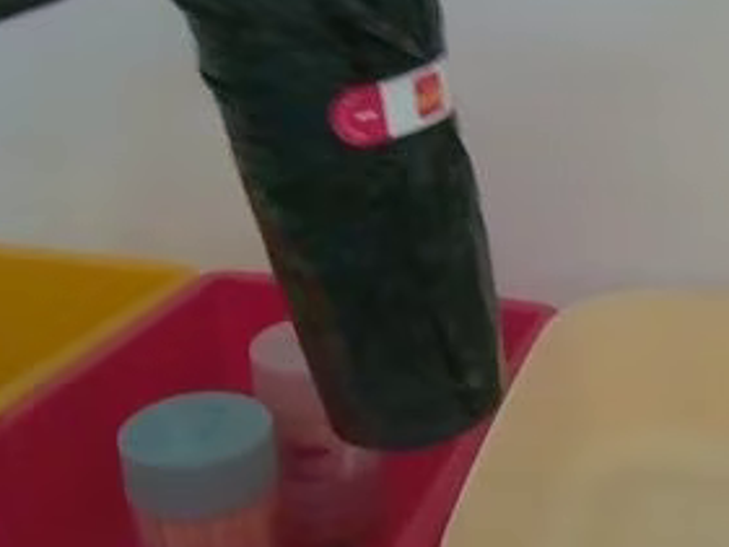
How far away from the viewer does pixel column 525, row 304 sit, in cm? Around 45.3 cm
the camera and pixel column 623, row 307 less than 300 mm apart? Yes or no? No
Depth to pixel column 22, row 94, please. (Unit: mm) Around 589 mm
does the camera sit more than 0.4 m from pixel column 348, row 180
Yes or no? No
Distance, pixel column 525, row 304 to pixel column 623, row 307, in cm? Around 4.4 cm
